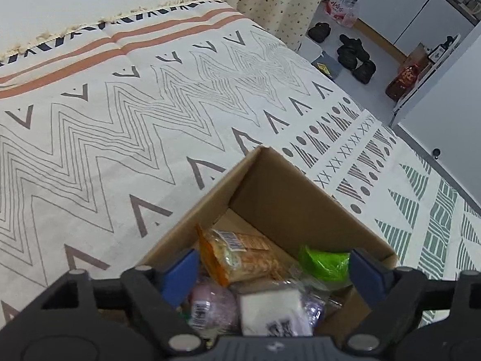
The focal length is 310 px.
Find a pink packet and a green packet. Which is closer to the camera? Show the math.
Pink packet: pixel (213, 302), depth: about 20.4 cm
Green packet: pixel (326, 261), depth: about 25.9 cm
Compare the depths: 20.4 < 25.9
Answer: pink packet
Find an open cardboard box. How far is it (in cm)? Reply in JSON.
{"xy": [287, 194], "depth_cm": 26.1}
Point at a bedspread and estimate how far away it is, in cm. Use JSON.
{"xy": [94, 136], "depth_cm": 28.7}
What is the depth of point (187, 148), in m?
0.333
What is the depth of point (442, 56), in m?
1.355
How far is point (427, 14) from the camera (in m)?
1.966
